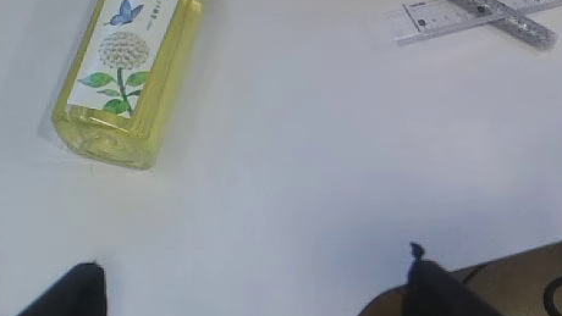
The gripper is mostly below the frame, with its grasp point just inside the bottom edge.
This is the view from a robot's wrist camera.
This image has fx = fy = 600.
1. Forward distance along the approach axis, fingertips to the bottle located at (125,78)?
233 millimetres.
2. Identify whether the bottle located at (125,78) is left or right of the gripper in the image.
Left.
